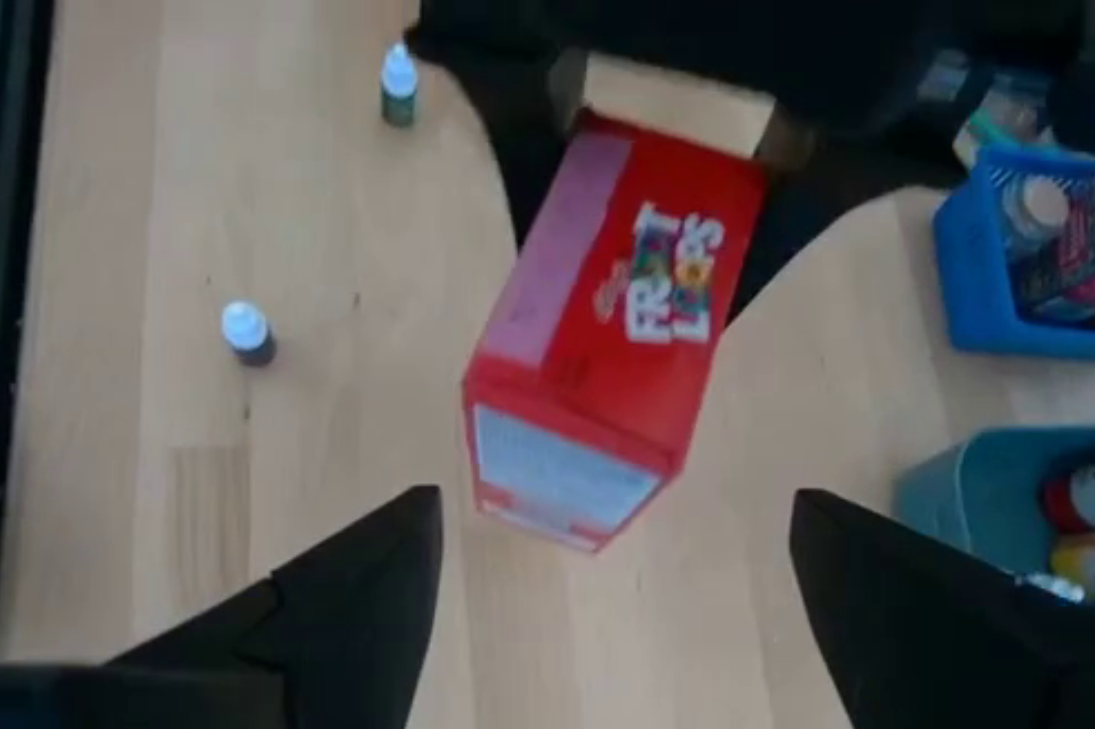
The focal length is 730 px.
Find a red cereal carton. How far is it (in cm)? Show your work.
Pixel: (587, 375)
Opposite edges: (498, 302), (708, 368)
Size in pixels = √((708 - 498)² + (368 - 302)²) = 220 px
Actual size ≈ 4.1 cm
Depth = focal length · actual size / size in pixels = 730 · 4.1 / 220 = 13.6 cm
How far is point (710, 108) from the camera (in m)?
0.441
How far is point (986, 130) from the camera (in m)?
0.478
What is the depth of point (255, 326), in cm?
30.8
